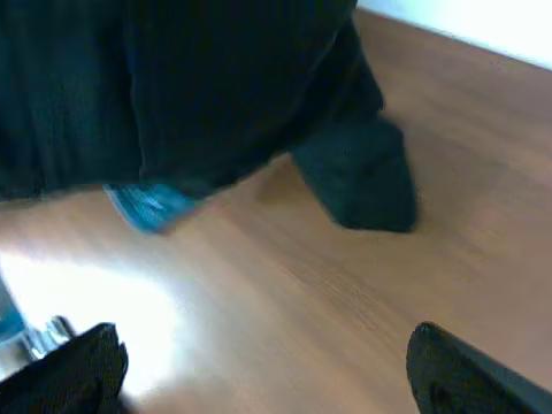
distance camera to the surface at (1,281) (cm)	74
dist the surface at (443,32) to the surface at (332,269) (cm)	40
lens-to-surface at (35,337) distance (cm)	64
